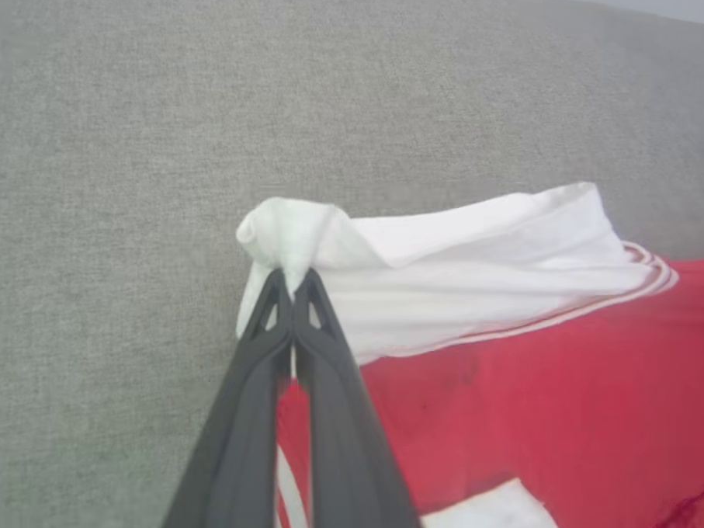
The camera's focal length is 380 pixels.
<question>Is it more than 0.09 meters from the camera to pixel (8, 221)?</question>
<answer>yes</answer>
<question>Estimate the true distance between pixel (673, 34) and pixel (65, 34). Report lengths in m.</question>
<answer>0.552 meters</answer>
<question>Tell me which of pixel (65, 34) and pixel (6, 273) is more distant from the lens.</question>
<answer>pixel (65, 34)</answer>
<question>Taking pixel (261, 92) as the reference, how far behind it is pixel (673, 34) in depth? Report lengths in m.</question>
<answer>0.181 meters</answer>
